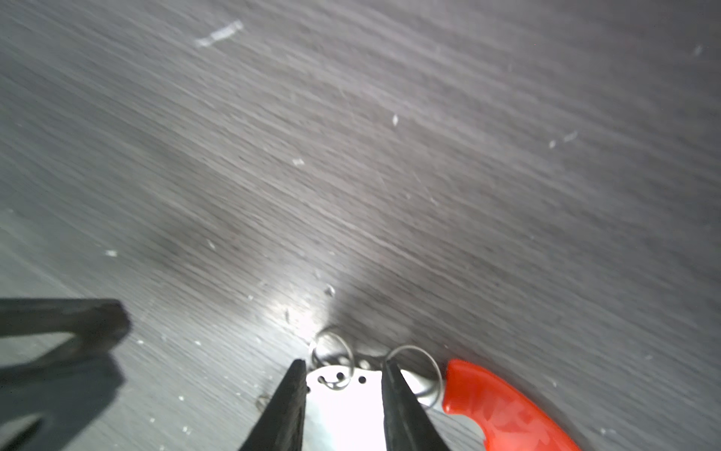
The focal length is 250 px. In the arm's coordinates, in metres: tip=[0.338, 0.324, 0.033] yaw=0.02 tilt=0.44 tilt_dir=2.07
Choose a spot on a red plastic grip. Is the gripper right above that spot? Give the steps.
Red plastic grip: at (519, 428)
Going straight down, the gripper lands at: (356, 349)
Offset right in the image ~ 0.066 m
Offset up in the image ~ -0.023 m
Image right, in the arm's axes = (cos(yaw), sin(yaw)) = (cos(0.02), sin(0.02)) = (1.000, 0.020)
Image up, in the arm's axes = (-sin(yaw), cos(yaw)) = (-0.020, 1.000)
Move = offset right * image right + offset up * image up = 0.066 * (1.000, 0.020) + (-0.023) * (-0.020, 1.000) = (0.066, -0.022) m
New position = tip + move = (0.338, 0.324) + (0.066, -0.022) = (0.404, 0.302) m
Length of the move = sqrt(0.066**2 + (-0.022)**2) = 0.070 m
Lined up (within 0.02 m)? 0.070 >= 0.02, so no
